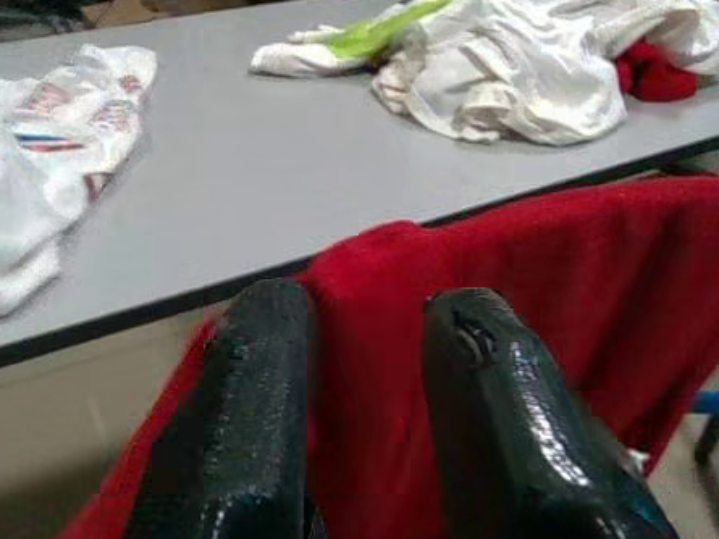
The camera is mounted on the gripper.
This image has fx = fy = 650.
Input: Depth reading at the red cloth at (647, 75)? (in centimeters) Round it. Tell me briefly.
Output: Roughly 67 centimeters.
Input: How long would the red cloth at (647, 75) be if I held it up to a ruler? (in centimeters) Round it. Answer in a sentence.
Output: I'd say 7 centimeters.
